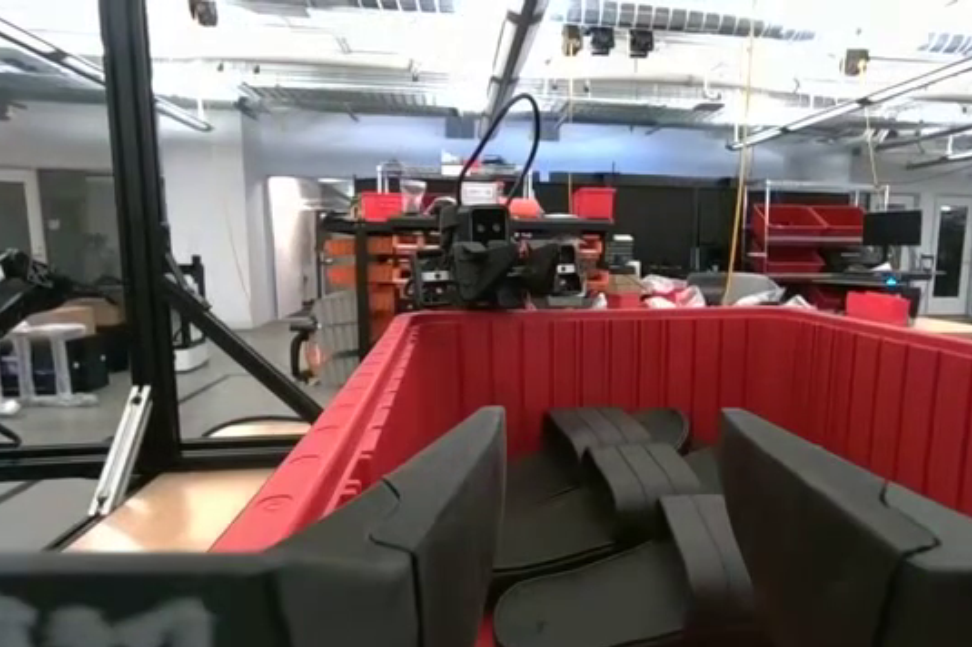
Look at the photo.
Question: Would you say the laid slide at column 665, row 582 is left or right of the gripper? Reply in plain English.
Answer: Relative to the gripper, the laid slide at column 665, row 582 is on the right.

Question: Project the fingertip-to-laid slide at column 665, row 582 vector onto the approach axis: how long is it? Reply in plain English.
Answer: Measured along the approach axis, the fingertips are short of the laid slide at column 665, row 582 by 17.4 centimetres.

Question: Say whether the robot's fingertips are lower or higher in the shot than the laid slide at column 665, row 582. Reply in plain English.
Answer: In the shot, the robot's fingertips appear higher than the laid slide at column 665, row 582.

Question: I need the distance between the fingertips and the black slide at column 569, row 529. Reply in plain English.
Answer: The distance from the fingertips to the black slide at column 569, row 529 is 32.0 centimetres.

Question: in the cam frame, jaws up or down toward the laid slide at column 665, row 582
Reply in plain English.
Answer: In the wrist camera frame, the gripper points at the laid slide at column 665, row 582 by going down.

